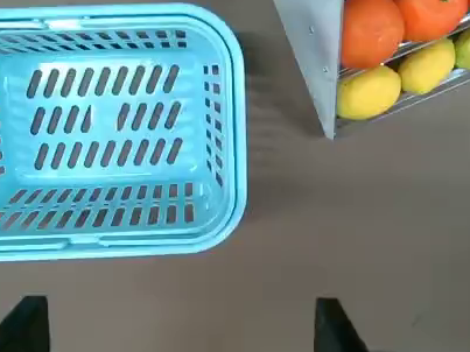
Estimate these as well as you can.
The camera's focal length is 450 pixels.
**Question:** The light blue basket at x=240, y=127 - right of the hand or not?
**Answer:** yes

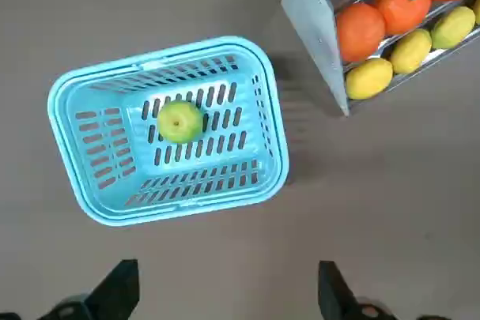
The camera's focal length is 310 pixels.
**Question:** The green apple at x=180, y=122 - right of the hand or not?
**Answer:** no

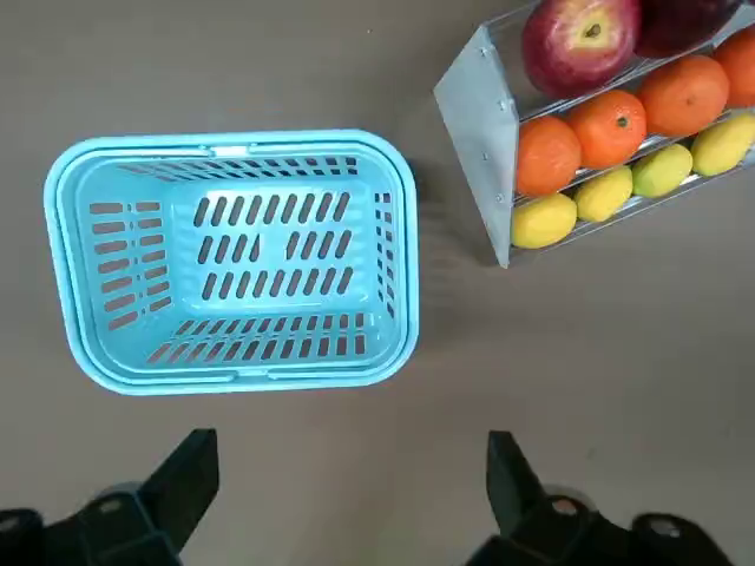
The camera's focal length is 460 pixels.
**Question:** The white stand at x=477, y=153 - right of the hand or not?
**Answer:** yes

